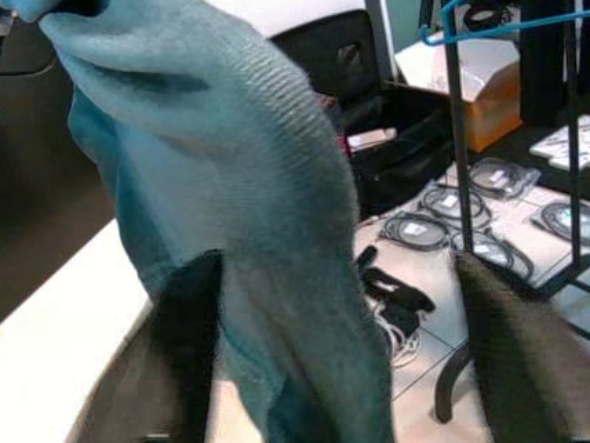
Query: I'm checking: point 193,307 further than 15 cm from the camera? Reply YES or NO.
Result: NO
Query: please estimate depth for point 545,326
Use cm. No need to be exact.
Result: around 8 cm
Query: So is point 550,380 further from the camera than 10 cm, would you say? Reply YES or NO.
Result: NO
